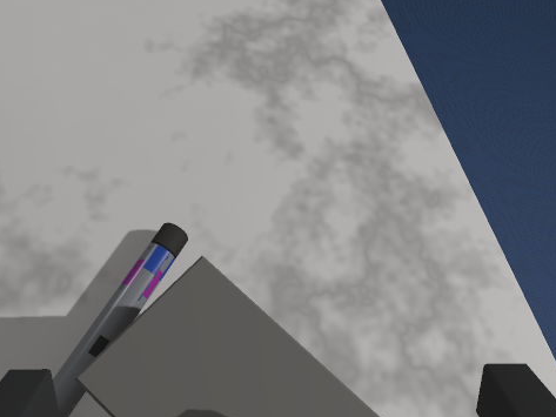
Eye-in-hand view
please estimate depth for the surface at (x=221, y=355)
I need it in centimeters.
It's 15.1 cm away.
Is the box @ (x=249, y=410) at less than 8 cm from the camera?
no
depth of the marker @ (x=118, y=314)
I need it in centimeters.
It's roughly 20.8 cm from the lens.
i need the depth for the surface at (x=503, y=268)
I need it in centimeters.
Roughly 26.4 cm.
